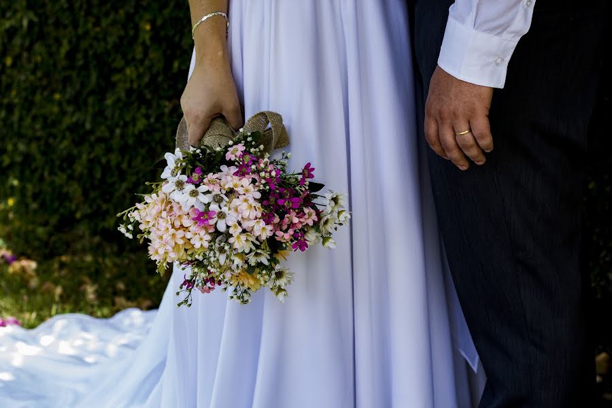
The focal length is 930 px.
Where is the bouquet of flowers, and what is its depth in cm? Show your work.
Location: (233, 216)
Edge pixels: (119, 228), (345, 210)
Span in the image = √((345 − 119)² + (228 − 210)²) = 227 px
Real span ≈ 30.6 cm
Depth = focal length × real span ÷ span in the image = 930 × 30.6 ÷ 227 = 125.4 cm
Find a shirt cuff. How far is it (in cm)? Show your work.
Location: (474, 55)
Edge pixels: (443, 40), (506, 70)
Span in the image = √((506 − 443)² + (70 − 40)²) = 70 px
Real span ≈ 8.9 cm
Depth = focal length × real span ÷ span in the image = 930 × 8.9 ÷ 70 = 118.2 cm
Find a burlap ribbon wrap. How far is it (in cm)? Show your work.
Location: (228, 133)
Edge pixels: (176, 136), (286, 129)
Span in the image = √((286 − 176)² + (136 − 129)²) = 110 px
Real span ≈ 16.1 cm
Depth = focal length × real span ÷ span in the image = 930 × 16.1 ÷ 110 = 136.1 cm
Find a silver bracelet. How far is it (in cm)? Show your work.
Location: (207, 18)
Edge pixels: (191, 27), (227, 18)
Span in the image = √((227 − 191)² + (27 − 18)²) = 37 px
Real span ≈ 5.8 cm
Depth = focal length × real span ÷ span in the image = 930 × 5.8 ÷ 37 = 145.8 cm
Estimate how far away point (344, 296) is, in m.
1.376
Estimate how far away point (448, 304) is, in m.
1.447
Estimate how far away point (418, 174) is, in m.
1.407
